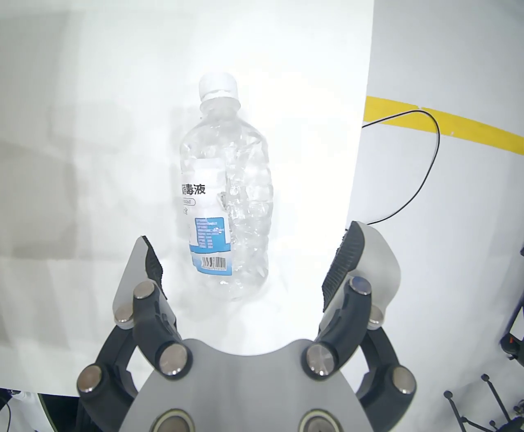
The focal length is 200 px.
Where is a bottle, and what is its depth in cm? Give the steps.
Location: (226, 174)
Edge pixels: (181, 188), (271, 184)
Span in the image = sqrt((271 - 181)^2 + (188 - 184)^2) = 90 px
Real span ≈ 7.4 cm
Distance from the camera = focal length * real span / span in the image = 200 * 7.4 / 90 = 16.4 cm
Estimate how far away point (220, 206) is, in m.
0.16
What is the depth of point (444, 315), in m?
1.08
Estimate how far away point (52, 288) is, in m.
0.20
